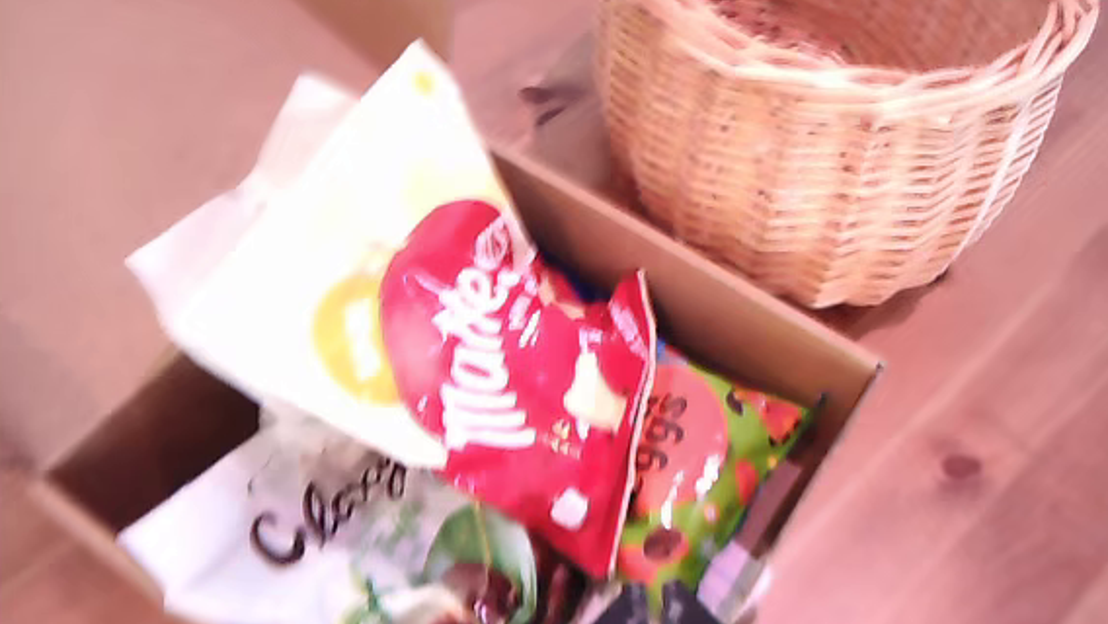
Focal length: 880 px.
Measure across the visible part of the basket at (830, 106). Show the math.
Physical size ≈ 17.4 cm
Opposite edges: (607, 123), (1046, 123)
Size in pixels = 1046 - 607 = 439 px
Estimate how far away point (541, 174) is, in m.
0.346
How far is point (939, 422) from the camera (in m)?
0.379
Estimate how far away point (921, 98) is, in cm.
29.4
